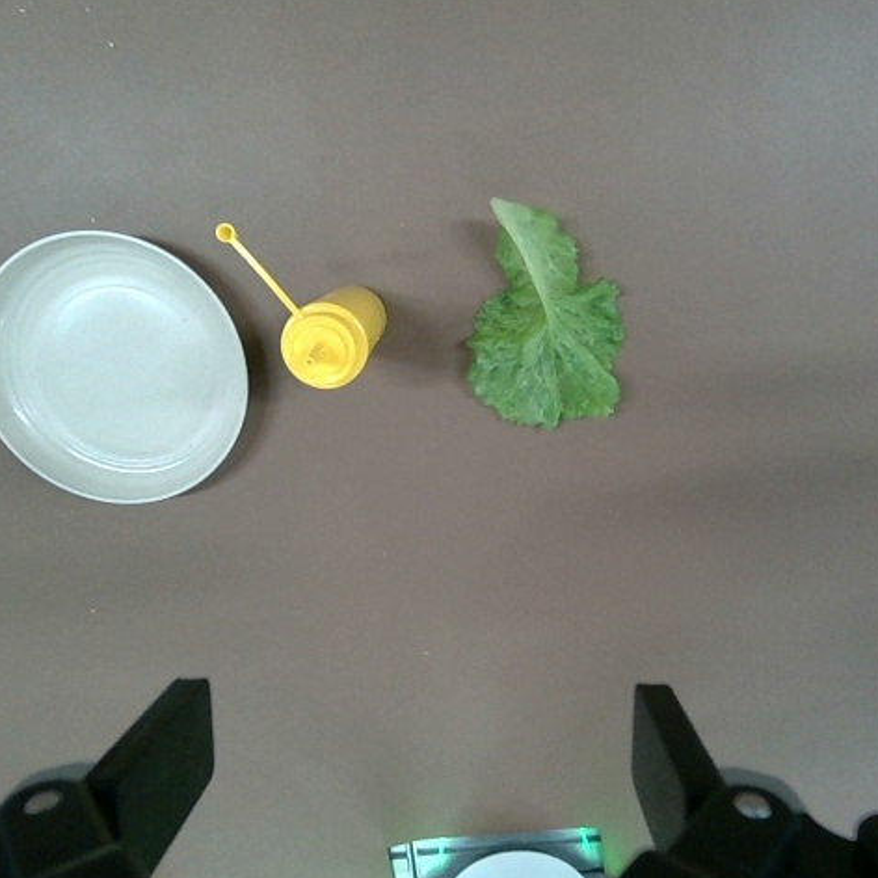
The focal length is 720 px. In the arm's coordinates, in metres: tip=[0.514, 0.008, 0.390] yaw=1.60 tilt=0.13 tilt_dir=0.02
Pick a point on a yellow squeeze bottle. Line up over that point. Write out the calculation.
Yellow squeeze bottle: at (330, 333)
Going straight down, the gripper lands at: (457, 389)
Error right in the picture ≈ -0.063 m
Error up in the picture ≈ 0.059 m
Picture right, in the arm's axes = (cos(yaw), sin(yaw)) = (cos(1.60), sin(1.60)) = (-0.029, 1.000)
Picture up, in the arm's axes = (-sin(yaw), cos(yaw)) = (-1.000, -0.029)
Move = error right × picture right + error up × picture up = -0.063 × (-0.029, 1.000) + 0.059 × (-1.000, -0.029) = (-0.057, -0.065) m
Goal = tip + move = (0.514, 0.008) + (-0.057, -0.065) = (0.457, -0.057) m
Length of the move = √((-0.057)² + (-0.065)²) = 0.086 m
Lined up before moving (within 0.02 m)? 0.086 ≥ 0.02, so no
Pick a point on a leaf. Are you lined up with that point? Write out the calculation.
Leaf: at (549, 337)
Going straight down, the gripper lands at: (457, 389)
Error right in the picture ≈ 0.066 m
Error up in the picture ≈ 0.041 m
Picture right, in the arm's axes = (cos(yaw), sin(yaw)) = (cos(1.60), sin(1.60)) = (-0.029, 1.000)
Picture up, in the arm's axes = (-sin(yaw), cos(yaw)) = (-1.000, -0.029)
Move = error right × picture right + error up × picture up = 0.066 × (-0.029, 1.000) + 0.041 × (-1.000, -0.029) = (-0.043, 0.065) m
Goal = tip + move = (0.514, 0.008) + (-0.043, 0.065) = (0.471, 0.073) m
Length of the move = √((-0.043)² + 0.065²) = 0.078 m
Lined up (within 0.02 m)? 0.078 ≥ 0.02, so no
